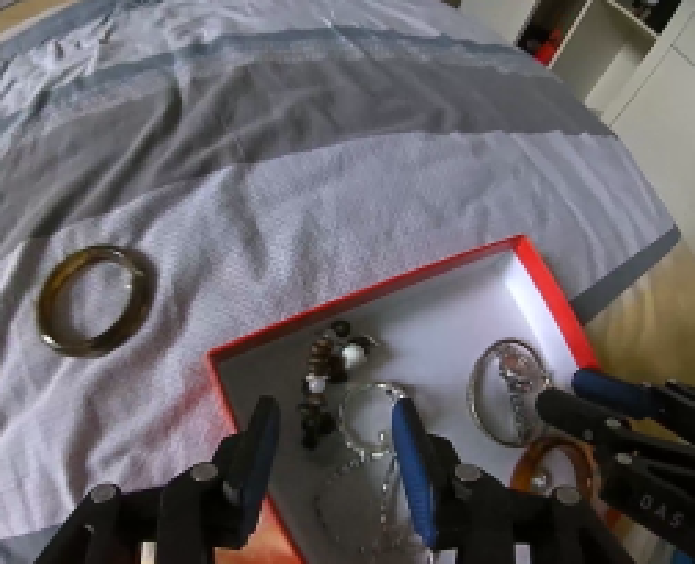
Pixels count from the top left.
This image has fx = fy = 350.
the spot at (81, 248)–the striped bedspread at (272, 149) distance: 15 cm.
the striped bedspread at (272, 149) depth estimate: 24 cm.
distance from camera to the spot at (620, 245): 29 cm.
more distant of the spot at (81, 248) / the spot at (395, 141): The spot at (395, 141).
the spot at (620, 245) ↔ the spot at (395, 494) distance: 34 cm.
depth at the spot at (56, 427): 12 cm.
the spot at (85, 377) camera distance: 14 cm.
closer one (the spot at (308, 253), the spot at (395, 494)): The spot at (395, 494).
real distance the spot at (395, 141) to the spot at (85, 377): 28 cm.
